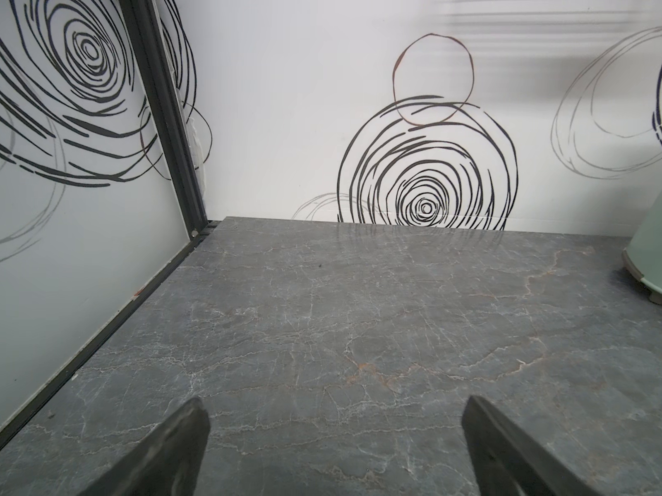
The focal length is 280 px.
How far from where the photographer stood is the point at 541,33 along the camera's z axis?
1.265ft

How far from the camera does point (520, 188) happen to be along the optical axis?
0.483 meters

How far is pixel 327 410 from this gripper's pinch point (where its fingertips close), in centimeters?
15.0

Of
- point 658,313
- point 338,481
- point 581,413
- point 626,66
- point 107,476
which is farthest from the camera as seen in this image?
point 626,66

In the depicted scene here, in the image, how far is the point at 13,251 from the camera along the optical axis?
10.84 inches

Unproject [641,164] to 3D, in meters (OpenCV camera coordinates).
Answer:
(0.500, -0.126, 0.442)

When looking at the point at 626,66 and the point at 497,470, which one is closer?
the point at 497,470

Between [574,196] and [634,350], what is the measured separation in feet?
0.967

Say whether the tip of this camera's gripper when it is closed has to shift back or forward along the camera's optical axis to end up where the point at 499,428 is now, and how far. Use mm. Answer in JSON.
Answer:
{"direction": "back", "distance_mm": 20}

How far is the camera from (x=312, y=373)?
25.4cm

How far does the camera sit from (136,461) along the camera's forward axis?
66 millimetres

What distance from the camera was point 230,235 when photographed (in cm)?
47.3

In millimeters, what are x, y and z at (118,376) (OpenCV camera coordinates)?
(-196, 111, 256)

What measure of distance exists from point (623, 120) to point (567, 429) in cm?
46.1

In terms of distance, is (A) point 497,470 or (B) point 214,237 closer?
(A) point 497,470

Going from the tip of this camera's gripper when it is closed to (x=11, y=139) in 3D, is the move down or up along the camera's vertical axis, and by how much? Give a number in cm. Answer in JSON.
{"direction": "up", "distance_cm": 15.1}

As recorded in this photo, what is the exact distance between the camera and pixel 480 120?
1.470ft

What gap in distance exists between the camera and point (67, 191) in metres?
0.326

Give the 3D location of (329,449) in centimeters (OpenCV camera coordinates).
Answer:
(-0.1, 13.9, 20.2)

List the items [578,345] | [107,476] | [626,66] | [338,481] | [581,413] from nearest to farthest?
[107,476] < [338,481] < [581,413] < [578,345] < [626,66]

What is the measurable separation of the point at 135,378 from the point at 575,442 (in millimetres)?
364

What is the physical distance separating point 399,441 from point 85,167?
1.457 feet

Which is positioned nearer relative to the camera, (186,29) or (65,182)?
(65,182)

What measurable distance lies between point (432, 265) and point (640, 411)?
0.225m

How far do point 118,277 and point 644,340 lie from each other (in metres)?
0.629

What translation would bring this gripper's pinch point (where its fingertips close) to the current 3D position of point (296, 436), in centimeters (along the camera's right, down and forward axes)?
(-2.7, 8.3, 11.6)

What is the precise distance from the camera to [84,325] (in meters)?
0.340
